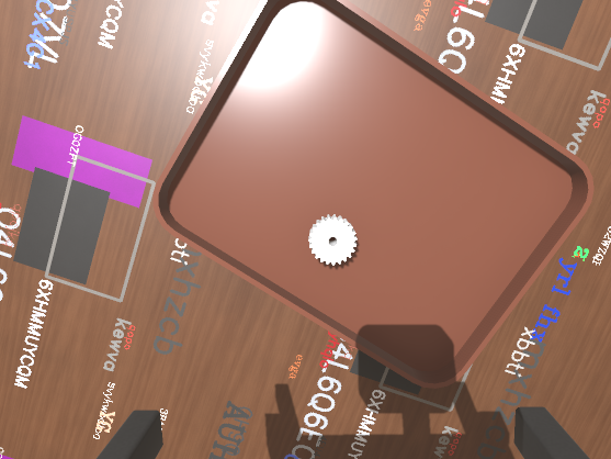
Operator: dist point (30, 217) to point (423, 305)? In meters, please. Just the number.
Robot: 0.266
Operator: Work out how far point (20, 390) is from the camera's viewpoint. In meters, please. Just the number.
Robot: 0.302
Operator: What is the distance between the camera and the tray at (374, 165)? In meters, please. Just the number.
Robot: 0.268
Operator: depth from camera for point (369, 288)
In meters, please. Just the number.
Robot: 0.280
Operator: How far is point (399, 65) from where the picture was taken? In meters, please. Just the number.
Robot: 0.258
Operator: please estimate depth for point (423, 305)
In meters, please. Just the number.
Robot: 0.281
